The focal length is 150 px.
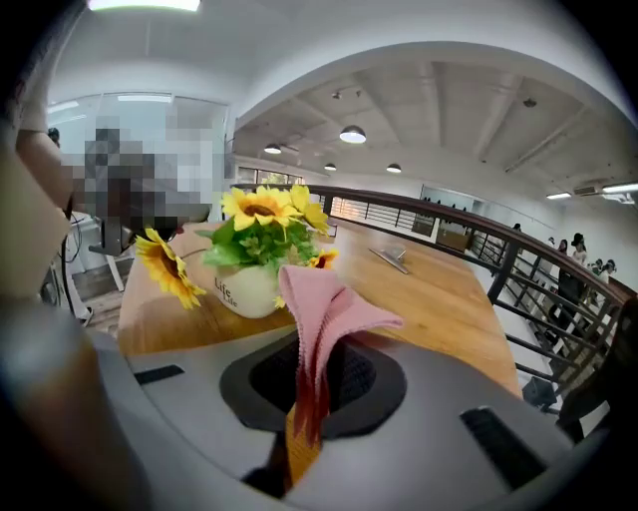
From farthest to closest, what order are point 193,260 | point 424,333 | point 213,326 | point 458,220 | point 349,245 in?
1. point 458,220
2. point 349,245
3. point 193,260
4. point 424,333
5. point 213,326

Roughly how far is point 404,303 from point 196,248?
1.683ft

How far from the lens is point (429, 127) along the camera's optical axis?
295.1cm

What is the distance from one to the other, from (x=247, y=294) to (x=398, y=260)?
1.349 feet

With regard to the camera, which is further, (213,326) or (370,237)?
(370,237)

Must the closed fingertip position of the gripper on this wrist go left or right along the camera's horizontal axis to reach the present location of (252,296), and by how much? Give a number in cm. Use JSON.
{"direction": "left", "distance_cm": 6.9}

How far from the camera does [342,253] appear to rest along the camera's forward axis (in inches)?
17.62

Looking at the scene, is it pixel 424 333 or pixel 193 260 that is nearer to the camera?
pixel 424 333

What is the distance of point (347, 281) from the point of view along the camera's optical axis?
0.995 feet

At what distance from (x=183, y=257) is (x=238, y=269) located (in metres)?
0.277

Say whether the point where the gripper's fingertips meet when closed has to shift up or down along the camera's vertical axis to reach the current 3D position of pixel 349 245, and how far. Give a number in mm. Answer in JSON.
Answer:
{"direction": "up", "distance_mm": 79}

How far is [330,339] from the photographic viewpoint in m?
0.072

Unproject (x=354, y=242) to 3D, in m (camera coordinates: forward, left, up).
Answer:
(0.570, -0.134, 0.039)

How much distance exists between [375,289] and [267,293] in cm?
21.3

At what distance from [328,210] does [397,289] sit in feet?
3.298

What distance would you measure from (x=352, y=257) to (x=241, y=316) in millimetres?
320

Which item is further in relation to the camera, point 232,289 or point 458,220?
point 458,220

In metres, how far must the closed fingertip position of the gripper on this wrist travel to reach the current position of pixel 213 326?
0.141

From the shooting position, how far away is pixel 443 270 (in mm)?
422

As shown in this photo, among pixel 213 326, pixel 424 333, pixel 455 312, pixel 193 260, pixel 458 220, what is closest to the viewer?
pixel 213 326

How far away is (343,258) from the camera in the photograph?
0.410 meters

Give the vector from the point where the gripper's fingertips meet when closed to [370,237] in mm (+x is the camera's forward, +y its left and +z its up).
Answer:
(568, -241, 123)

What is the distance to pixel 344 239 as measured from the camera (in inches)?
22.98

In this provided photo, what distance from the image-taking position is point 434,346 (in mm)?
161

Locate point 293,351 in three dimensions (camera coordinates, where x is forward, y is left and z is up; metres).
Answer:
(0.072, 0.014, -0.053)

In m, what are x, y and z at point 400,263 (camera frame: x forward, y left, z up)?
(0.406, -0.234, -0.034)

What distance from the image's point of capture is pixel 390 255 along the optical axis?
44.4cm
